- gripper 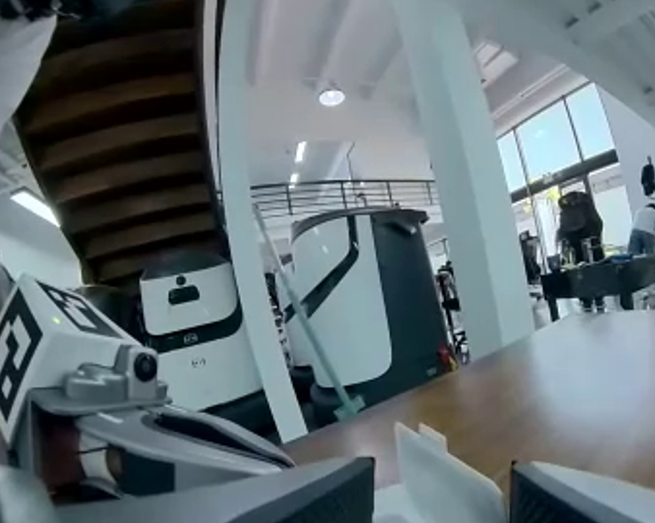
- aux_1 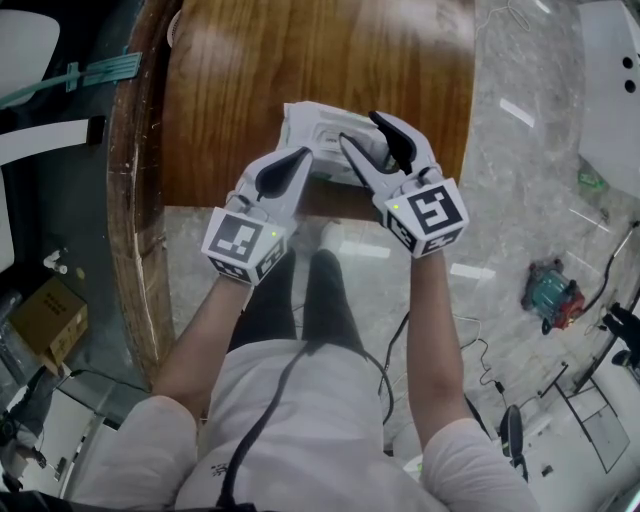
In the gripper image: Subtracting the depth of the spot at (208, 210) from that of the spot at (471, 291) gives -148 cm.
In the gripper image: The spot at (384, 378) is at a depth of 124 cm.
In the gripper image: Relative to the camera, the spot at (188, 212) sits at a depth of 250 cm.
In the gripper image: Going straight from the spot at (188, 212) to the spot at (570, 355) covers 269 cm.
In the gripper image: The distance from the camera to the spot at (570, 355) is 36 cm.
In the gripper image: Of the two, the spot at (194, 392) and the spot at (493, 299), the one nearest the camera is the spot at (493, 299).
